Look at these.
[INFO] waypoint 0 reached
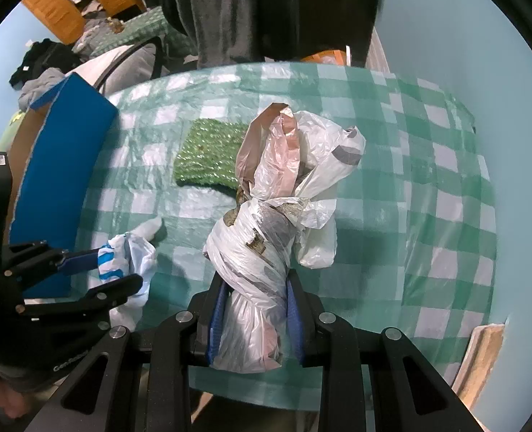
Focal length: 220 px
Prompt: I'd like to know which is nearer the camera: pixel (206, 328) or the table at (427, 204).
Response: pixel (206, 328)

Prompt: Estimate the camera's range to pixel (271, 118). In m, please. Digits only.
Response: 0.111

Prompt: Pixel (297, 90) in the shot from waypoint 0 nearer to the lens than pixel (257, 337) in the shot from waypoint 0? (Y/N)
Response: N

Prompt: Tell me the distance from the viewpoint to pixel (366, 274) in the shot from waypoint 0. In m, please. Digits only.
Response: 0.178

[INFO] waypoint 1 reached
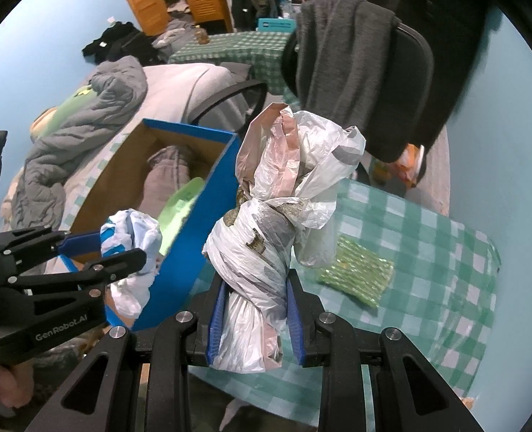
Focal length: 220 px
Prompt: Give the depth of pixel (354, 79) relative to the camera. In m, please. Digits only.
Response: 0.453

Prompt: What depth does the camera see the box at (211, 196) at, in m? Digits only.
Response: 0.288

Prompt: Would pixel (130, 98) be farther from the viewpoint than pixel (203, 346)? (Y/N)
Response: Y

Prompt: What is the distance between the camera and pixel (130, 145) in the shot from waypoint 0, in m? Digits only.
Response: 0.252

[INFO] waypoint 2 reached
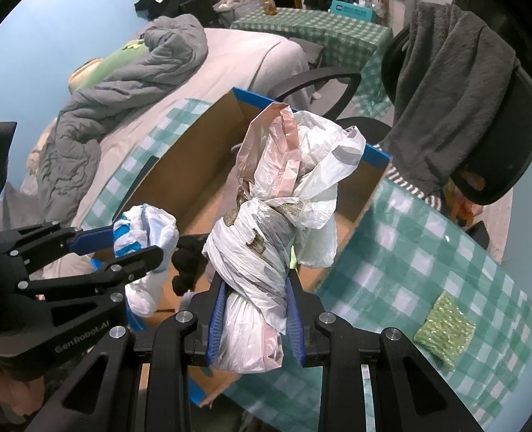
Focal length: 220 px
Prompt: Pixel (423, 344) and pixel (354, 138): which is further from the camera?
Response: pixel (423, 344)

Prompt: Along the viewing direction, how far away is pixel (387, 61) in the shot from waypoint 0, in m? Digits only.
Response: 0.550

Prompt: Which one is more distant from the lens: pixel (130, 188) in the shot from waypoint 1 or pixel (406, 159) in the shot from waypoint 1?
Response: pixel (406, 159) in the shot from waypoint 1

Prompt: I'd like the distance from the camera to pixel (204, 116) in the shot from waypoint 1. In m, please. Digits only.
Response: 1.076

